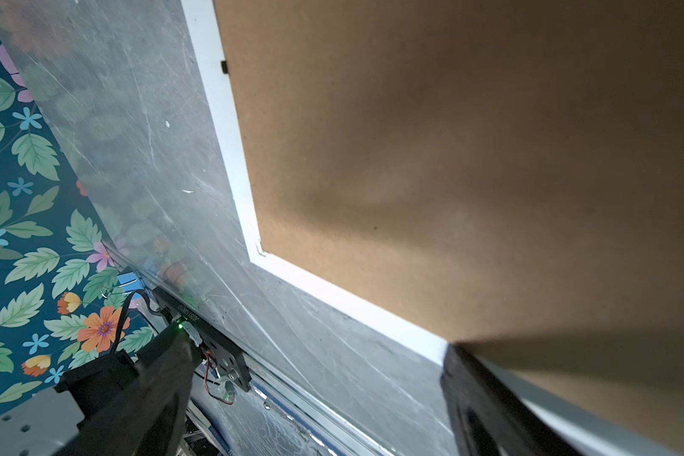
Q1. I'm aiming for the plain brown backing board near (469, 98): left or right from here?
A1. The side of the gripper that the plain brown backing board is on is the right.

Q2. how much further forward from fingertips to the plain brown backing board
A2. Projected onto the approach axis, the distance from the fingertips to the plain brown backing board comes to 0.6 inches.

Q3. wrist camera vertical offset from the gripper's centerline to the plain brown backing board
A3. In end-effector coordinates, the vertical delta from the gripper's pointing axis to the plain brown backing board is 2.9 inches up.

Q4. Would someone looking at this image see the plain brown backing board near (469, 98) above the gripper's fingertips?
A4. Yes.

